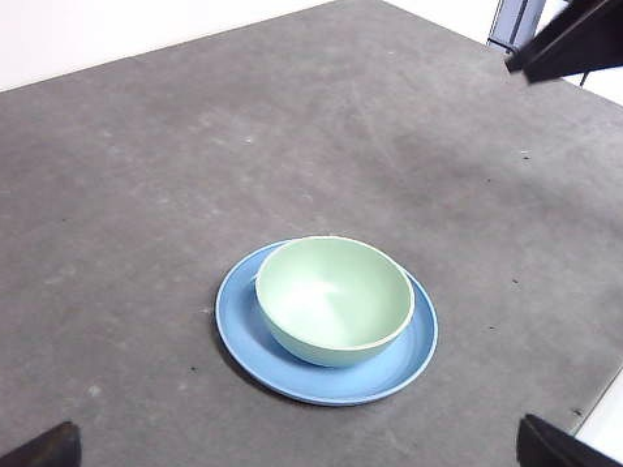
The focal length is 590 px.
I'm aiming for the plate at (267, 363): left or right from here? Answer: left
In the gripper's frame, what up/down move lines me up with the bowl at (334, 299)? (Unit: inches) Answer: down by 5.2
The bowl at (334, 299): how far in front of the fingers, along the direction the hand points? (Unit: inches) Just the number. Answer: 16.6
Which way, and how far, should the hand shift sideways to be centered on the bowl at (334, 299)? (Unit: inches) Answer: right by 1.2
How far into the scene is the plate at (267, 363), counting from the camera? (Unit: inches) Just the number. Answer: 19.9
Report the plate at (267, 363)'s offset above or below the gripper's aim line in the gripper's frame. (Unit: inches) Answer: down by 6.4
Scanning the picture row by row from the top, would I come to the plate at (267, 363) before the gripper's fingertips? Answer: yes
